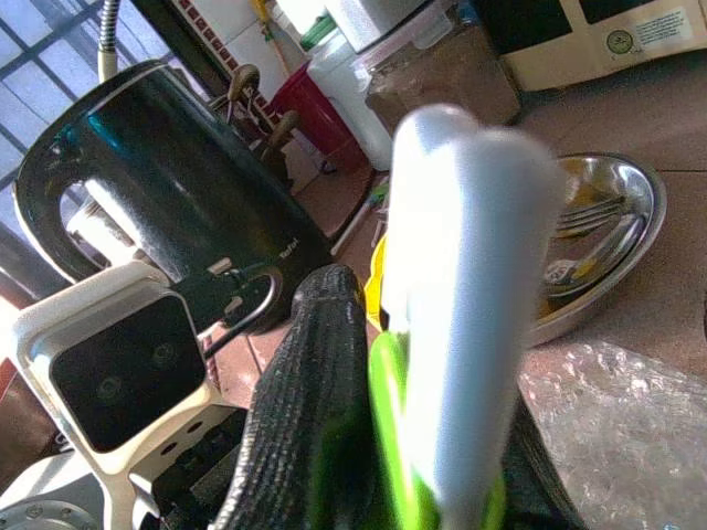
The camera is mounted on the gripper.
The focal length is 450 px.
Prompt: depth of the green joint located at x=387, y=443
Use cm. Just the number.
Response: 6.0

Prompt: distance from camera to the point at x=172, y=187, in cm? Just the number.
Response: 40.2

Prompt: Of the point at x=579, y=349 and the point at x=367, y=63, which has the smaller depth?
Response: point at x=579, y=349

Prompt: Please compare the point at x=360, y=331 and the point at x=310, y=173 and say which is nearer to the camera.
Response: point at x=360, y=331

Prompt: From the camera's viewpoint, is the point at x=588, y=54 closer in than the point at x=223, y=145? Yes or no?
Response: yes

